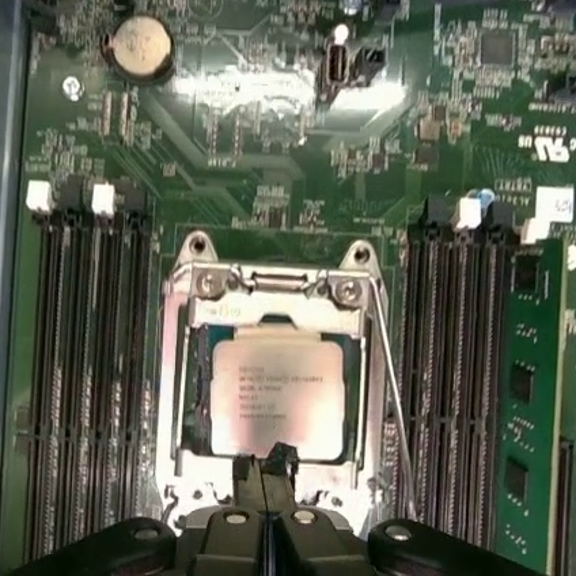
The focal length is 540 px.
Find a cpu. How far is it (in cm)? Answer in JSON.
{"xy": [277, 393], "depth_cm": 17.7}
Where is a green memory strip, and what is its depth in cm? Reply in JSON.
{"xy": [533, 387], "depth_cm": 16.3}
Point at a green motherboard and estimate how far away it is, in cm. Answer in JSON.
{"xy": [243, 114], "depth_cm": 18.8}
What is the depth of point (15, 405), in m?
0.185
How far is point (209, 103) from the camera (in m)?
0.188
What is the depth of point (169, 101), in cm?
18.9
